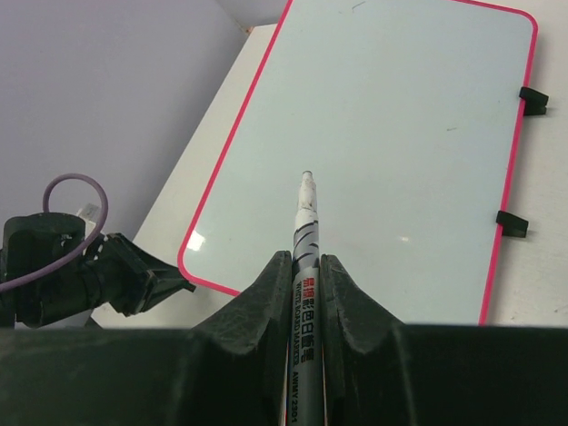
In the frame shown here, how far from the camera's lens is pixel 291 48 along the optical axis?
46.4 cm

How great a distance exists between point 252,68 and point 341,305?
806 millimetres

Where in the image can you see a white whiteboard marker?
(306, 232)

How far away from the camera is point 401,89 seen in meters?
0.43

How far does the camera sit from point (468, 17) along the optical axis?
454 millimetres

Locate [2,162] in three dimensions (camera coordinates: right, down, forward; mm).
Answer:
(-458, -83, 673)

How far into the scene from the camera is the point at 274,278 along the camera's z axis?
0.11 metres

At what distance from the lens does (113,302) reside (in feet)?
1.71

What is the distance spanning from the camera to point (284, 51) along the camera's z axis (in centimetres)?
46.4

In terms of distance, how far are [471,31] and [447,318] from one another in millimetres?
334

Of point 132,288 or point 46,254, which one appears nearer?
point 46,254

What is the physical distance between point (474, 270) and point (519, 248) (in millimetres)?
59

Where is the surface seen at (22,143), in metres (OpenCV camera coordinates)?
(-0.435, -0.117, 0.685)

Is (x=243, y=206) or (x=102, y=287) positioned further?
(x=102, y=287)

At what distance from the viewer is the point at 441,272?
36.8 cm

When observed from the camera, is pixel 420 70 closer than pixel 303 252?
No

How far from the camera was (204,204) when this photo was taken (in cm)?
41.5

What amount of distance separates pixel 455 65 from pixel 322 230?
24.8cm
